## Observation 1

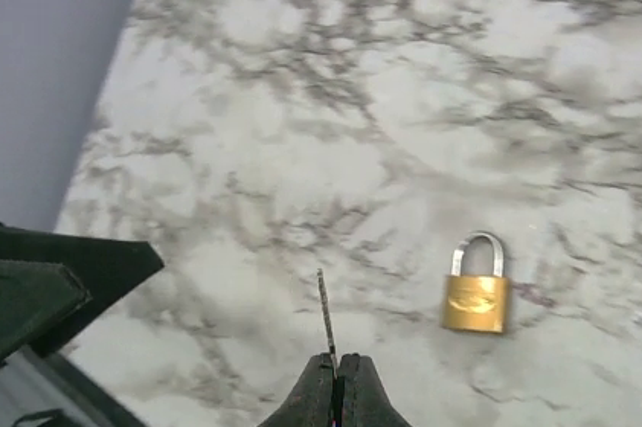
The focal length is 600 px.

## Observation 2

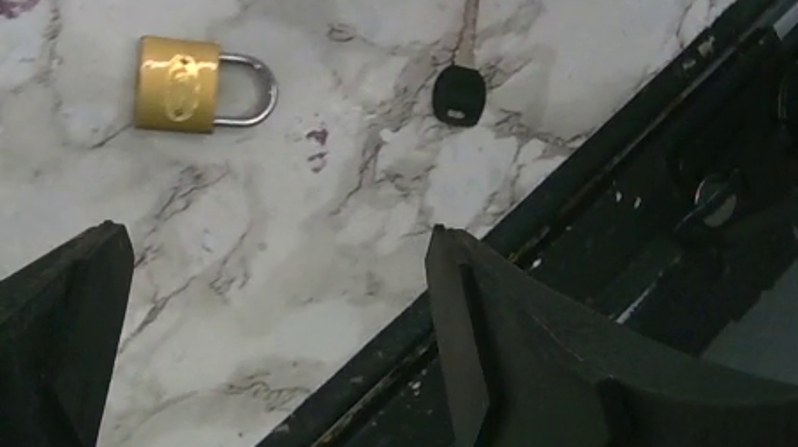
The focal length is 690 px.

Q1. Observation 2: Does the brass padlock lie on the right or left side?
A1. left

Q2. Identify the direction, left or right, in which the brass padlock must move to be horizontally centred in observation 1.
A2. left

